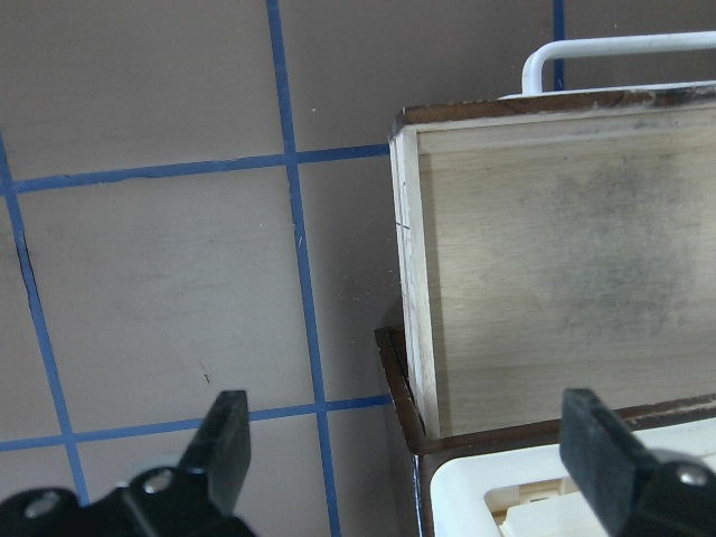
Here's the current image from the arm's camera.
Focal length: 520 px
Tell me how far into the scene the white handle sits, measured from the camera. -> 31.7 centimetres.
To aim at the white handle, must I shift up or down in what my camera sees? -> Up.
What's the lateral misalignment of the white handle relative to the jaws? -> 18.6 centimetres to the right.
